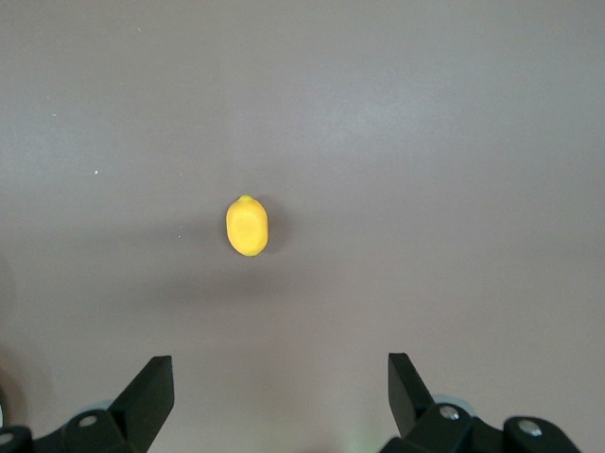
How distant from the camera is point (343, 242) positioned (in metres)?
0.579

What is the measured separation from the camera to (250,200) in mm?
533

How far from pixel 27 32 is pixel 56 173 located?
0.202m

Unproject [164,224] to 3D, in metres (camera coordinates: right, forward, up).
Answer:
(-0.222, 0.576, 0.006)

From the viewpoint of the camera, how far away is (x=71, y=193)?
1.864 ft

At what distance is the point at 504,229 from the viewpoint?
572 mm

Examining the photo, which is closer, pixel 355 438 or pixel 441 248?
pixel 441 248

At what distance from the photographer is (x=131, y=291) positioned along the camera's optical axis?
0.597m

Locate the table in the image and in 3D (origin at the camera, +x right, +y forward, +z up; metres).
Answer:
(281,381), at (-0.041, 0.624, -0.264)

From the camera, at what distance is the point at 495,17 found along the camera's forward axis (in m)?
0.515

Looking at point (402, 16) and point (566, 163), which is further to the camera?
point (566, 163)

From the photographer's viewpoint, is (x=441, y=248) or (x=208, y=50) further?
(x=441, y=248)

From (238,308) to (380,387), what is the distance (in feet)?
0.915

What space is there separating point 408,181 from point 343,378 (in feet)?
1.142

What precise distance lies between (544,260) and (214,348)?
0.559 metres

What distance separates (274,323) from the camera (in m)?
0.605

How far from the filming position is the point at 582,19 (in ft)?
1.689

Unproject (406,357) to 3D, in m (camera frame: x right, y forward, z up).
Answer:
(0.043, 0.153, -0.054)
